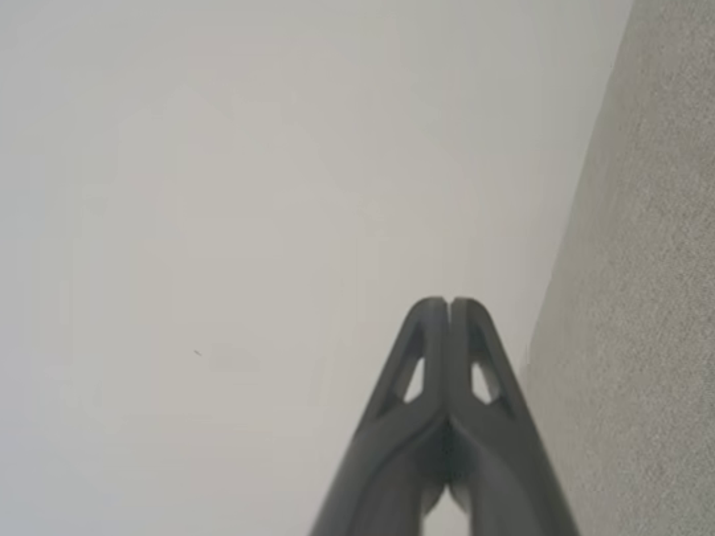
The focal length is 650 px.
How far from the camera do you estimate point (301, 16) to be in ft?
1.68

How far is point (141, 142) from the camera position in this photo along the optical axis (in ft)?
1.86

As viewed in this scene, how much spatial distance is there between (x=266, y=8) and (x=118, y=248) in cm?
25.5

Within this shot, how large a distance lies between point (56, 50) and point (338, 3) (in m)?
0.22

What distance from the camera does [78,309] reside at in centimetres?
64.4

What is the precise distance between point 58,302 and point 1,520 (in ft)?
1.00

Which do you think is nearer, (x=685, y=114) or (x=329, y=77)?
(x=685, y=114)

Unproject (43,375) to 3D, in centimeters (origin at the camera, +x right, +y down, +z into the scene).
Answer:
(-30.2, 10.3, 68.1)

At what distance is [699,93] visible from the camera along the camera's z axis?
0.766 ft

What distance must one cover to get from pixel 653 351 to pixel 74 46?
1.573ft

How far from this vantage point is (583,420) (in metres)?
0.34

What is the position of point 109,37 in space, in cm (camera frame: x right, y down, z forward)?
(-19.5, -18.1, 52.2)

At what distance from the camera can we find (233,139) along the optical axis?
1.835 feet

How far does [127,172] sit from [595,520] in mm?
456

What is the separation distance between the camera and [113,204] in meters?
0.59

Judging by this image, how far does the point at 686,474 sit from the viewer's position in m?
0.23

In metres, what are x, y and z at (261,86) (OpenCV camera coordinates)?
(-0.078, -0.149, 0.538)

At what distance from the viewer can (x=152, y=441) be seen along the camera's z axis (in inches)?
28.43

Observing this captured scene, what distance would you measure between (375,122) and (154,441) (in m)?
0.41
